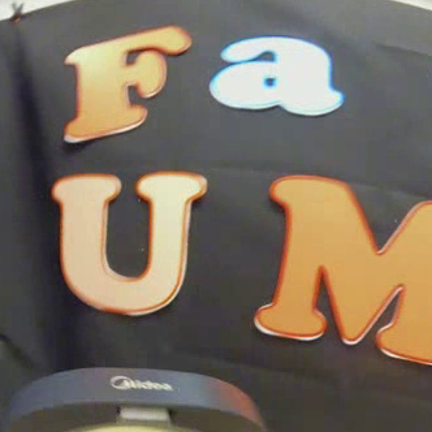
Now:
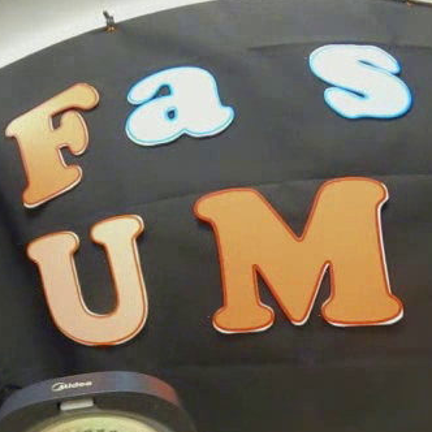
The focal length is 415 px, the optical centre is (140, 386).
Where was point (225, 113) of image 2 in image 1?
[333, 97]
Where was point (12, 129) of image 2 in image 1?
[75, 57]
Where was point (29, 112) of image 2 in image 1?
[101, 44]
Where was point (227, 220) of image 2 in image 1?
[304, 210]
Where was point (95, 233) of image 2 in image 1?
[143, 185]
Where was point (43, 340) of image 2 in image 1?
[43, 289]
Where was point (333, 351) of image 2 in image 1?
[373, 380]
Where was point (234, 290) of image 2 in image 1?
[290, 289]
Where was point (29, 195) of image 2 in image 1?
[74, 128]
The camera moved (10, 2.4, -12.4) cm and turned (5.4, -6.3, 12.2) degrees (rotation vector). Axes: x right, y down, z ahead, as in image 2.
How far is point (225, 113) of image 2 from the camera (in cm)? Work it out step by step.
In image 1: (333, 97)
Lens distortion: too large to triangulate
Estimated depth: about 62.5 cm
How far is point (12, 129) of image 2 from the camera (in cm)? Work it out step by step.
In image 1: (75, 57)
Lens distortion: too large to triangulate
Estimated depth: about 86.9 cm
